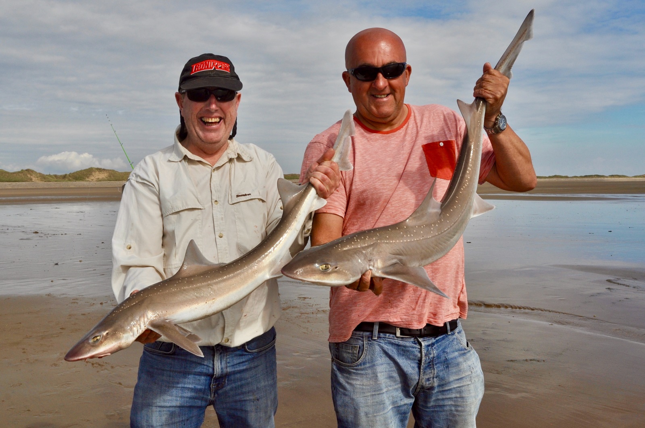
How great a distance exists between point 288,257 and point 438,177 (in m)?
1.12

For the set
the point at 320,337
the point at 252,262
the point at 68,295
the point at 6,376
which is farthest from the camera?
the point at 68,295

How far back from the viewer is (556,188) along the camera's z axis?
46812 millimetres

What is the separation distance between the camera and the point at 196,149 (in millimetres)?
3566

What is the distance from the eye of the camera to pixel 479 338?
6.84 m

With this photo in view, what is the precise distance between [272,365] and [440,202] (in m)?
1.59

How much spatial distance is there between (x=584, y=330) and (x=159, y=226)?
20.5ft

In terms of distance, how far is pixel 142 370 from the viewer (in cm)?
334

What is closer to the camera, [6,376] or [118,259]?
[118,259]

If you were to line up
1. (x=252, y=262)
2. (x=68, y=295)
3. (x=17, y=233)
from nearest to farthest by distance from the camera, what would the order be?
(x=252, y=262) < (x=68, y=295) < (x=17, y=233)

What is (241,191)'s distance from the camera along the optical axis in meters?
3.54

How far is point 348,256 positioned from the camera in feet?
9.42

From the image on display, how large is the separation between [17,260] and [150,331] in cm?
1128

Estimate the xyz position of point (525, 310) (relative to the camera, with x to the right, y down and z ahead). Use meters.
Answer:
(3.26, 1.55, 8.10)

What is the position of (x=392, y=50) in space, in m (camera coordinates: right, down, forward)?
(0.44, -1.03, 3.18)

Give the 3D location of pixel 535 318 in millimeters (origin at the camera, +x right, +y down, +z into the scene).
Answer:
(3233, 1590, 7680)

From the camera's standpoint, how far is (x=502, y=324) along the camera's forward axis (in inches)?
291

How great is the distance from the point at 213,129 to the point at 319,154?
0.76 meters

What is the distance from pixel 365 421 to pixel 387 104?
194 centimetres

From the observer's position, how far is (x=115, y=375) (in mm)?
5746

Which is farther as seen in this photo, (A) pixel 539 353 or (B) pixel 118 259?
(A) pixel 539 353

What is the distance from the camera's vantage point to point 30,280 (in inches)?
405

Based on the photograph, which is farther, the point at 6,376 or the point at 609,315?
the point at 609,315
